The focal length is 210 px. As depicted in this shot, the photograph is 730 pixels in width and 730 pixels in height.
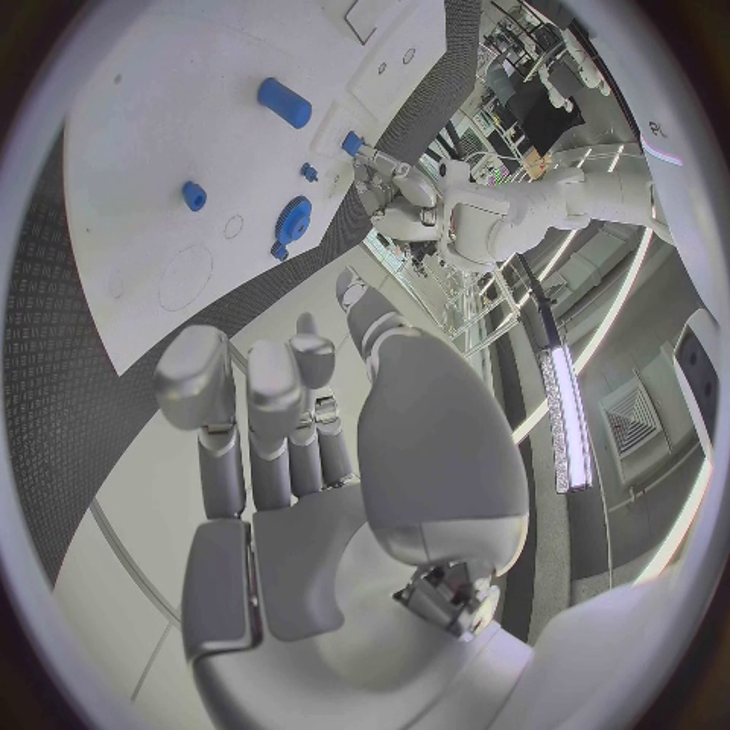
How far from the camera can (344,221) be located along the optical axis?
1.477ft

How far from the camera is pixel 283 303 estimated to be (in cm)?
52.4

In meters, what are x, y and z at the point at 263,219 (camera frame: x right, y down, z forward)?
(-0.110, -0.136, 0.204)

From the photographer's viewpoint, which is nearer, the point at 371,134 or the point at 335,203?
the point at 371,134

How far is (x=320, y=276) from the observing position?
639mm

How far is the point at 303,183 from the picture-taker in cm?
21.6

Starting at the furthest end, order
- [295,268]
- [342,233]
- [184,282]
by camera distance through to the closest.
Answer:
[342,233]
[295,268]
[184,282]

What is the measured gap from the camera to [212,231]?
0.15 m

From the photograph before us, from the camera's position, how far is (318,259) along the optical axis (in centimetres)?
50.0

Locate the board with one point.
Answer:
(151, 152)

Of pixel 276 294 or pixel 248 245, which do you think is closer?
pixel 248 245

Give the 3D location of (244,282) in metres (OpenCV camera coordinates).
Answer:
(-0.161, -0.093, 0.257)

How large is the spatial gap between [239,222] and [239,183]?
41 millimetres

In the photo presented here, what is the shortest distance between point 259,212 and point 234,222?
0.03 m

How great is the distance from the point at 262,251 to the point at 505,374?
3015mm

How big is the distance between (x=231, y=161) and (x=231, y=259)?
0.338ft

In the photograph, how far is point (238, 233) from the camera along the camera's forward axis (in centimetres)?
18.1

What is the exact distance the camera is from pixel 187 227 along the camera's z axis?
4.66 inches
